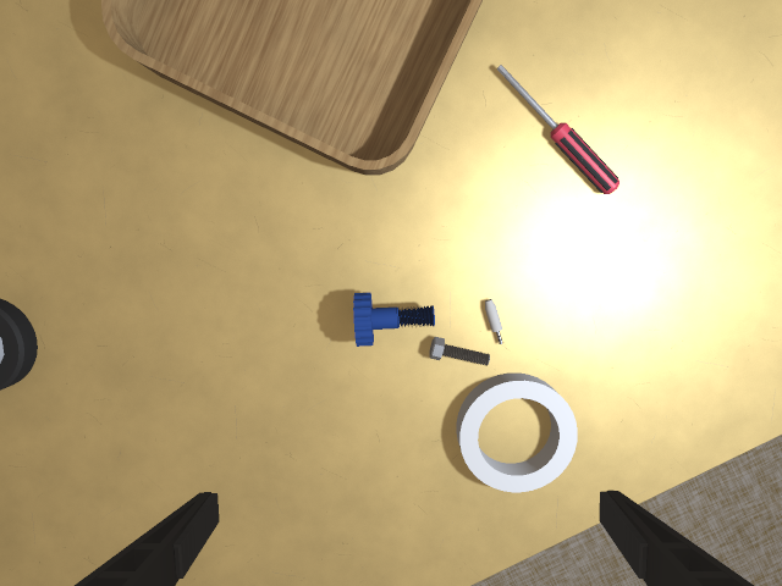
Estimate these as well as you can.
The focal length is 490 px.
What planar move lines the claw up with the screwdriver near (572, 144), no forward motion?
a: 15 cm to the right and 15 cm up
b: 15 cm to the left and 15 cm up
c: 15 cm to the right and 15 cm down
d: 15 cm to the left and 15 cm down
a

am I lined up on the bolt near (384, 318) to within 0.8 cm
a: Yes
b: No
b

I'm aiming for the plug near (494, 319): left or right from here?
a: right
b: left
a

How far away from the fingertips is point (181, 88)?
a: 162 cm
b: 67 cm
c: 104 cm
d: 43 cm
d

gap between jaw tips and the bolt near (456, 352)?
a: 63 cm
b: 18 cm
c: 33 cm
d: 9 cm
c

